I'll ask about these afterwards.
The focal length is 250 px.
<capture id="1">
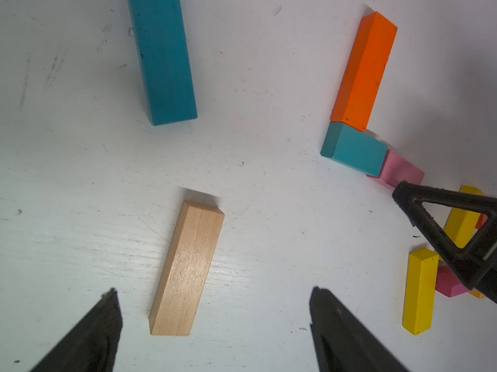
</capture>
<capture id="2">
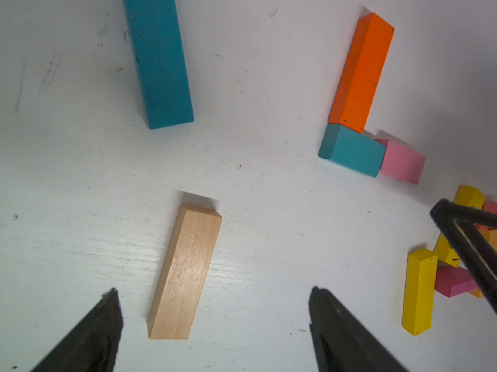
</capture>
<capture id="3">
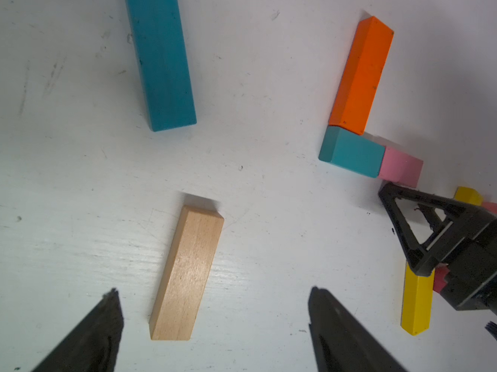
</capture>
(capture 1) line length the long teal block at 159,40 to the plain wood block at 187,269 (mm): 140
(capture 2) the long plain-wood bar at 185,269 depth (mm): 175
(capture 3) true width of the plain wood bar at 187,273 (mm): 32
